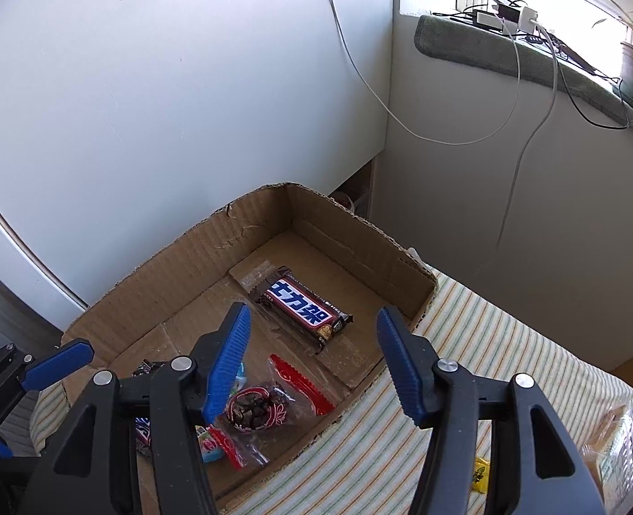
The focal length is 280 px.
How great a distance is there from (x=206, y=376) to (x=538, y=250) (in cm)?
62.4

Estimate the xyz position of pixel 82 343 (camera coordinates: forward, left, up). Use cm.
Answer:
(11.6, 13.8, -5.4)

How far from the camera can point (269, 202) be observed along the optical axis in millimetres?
250

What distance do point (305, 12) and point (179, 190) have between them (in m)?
0.26

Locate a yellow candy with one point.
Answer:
(481, 474)

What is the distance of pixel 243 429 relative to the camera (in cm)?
14.8

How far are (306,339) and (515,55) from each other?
500 millimetres

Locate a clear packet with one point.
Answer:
(618, 452)

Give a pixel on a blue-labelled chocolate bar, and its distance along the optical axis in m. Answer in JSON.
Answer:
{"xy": [303, 309], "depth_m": 0.203}

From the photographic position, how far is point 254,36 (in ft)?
0.72

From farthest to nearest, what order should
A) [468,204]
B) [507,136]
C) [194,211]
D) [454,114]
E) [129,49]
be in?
[468,204] > [454,114] > [507,136] > [194,211] > [129,49]

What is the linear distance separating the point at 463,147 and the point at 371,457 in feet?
1.69

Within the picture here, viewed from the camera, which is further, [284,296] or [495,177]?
[495,177]

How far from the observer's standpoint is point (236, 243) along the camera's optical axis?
248 millimetres

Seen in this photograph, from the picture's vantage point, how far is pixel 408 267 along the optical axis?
0.19 meters

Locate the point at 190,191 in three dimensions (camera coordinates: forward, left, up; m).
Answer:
(0.274, 0.137, 0.070)

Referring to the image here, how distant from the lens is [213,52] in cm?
20.0

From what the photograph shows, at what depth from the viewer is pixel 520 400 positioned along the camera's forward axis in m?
0.05

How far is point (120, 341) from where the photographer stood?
19.6cm

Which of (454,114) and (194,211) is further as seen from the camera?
(454,114)

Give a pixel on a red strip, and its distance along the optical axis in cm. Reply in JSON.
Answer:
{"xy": [265, 406], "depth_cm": 15.4}

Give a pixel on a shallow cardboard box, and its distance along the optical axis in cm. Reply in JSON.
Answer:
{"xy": [355, 225], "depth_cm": 21.2}
